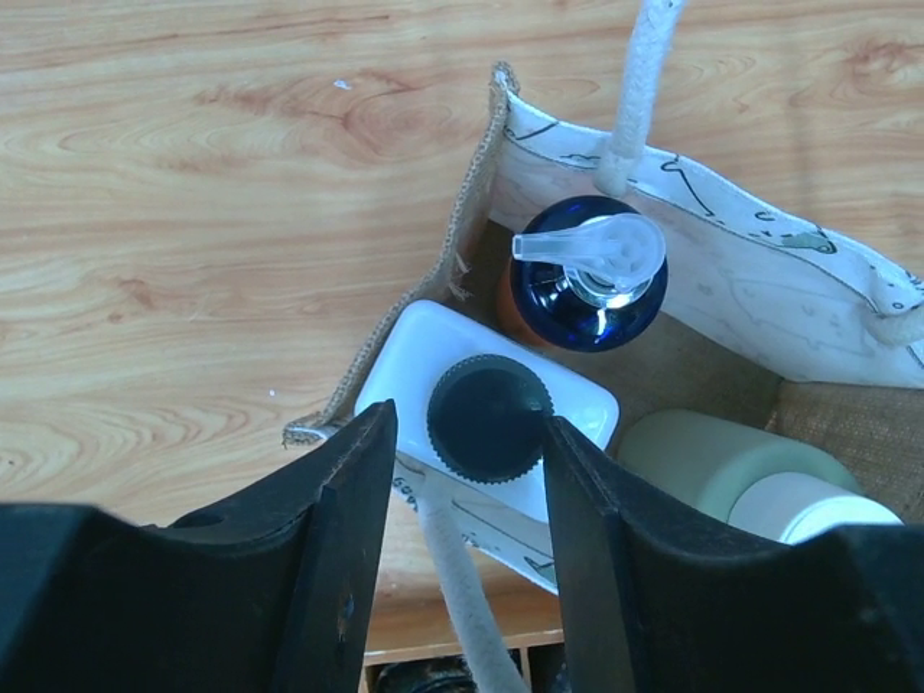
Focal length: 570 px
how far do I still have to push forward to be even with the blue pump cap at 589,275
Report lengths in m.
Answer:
approximately 0.044 metres
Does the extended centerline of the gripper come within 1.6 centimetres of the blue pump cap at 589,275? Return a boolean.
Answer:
false
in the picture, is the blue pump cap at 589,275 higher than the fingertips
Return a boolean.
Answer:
true
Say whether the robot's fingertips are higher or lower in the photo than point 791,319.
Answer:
lower
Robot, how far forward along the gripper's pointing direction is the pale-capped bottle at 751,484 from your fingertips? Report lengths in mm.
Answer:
approximately 16 millimetres
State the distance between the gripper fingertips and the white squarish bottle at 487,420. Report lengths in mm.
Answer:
approximately 5 millimetres
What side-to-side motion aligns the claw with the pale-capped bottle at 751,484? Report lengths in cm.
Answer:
right 10.4 centimetres
